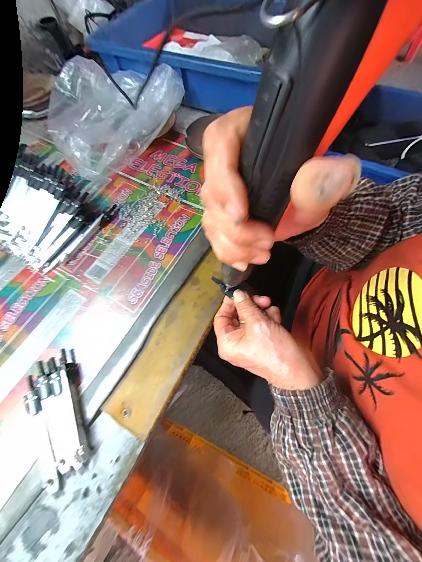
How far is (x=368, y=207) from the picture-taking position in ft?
0.59

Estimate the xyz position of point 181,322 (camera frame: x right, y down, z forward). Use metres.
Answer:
(-0.035, 0.051, 0.243)

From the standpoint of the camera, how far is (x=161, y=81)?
336 mm

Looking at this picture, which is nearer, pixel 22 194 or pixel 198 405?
pixel 22 194

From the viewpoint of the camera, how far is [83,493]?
0.19 metres

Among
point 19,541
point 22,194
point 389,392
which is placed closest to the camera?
point 389,392

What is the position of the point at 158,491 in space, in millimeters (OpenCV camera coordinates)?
(-92, 366, 348)

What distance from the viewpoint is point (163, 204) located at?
315 millimetres

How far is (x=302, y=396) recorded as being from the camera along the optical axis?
164 mm

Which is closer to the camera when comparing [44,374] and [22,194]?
[44,374]

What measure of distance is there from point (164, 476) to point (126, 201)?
19.92 inches

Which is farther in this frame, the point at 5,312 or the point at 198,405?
the point at 198,405

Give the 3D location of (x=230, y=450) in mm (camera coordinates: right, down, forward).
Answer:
(68, 594, 704)

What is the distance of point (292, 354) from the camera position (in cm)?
17.4

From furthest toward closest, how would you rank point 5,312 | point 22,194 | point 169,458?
1. point 169,458
2. point 22,194
3. point 5,312

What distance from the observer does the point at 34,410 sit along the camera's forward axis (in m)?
0.21

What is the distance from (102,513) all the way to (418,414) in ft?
0.89

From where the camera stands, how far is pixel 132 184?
335 millimetres

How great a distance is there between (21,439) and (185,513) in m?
0.30

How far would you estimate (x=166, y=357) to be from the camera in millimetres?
227

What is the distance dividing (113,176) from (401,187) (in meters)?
0.41

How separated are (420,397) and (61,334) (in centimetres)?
34.7

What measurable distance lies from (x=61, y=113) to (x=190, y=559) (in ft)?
2.52
